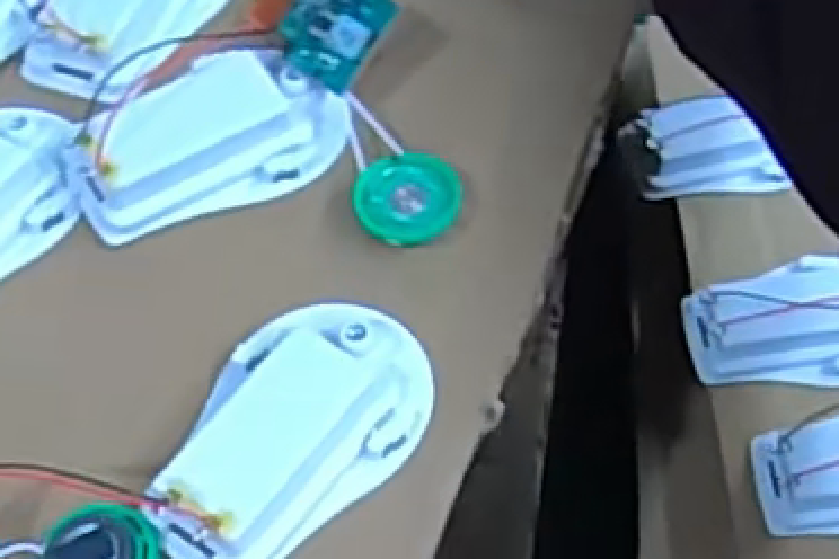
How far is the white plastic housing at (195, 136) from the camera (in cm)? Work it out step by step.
Edges: (78, 186), (345, 105)
Physical size ≈ 7.9 cm
Size in the image = √((345 − 78)² + (186 − 105)²) = 279 px
Focal length ≈ 1260 px
Distance = focal length × physical size / size in the image = 1260 × 7.9 / 279 = 35.7 cm
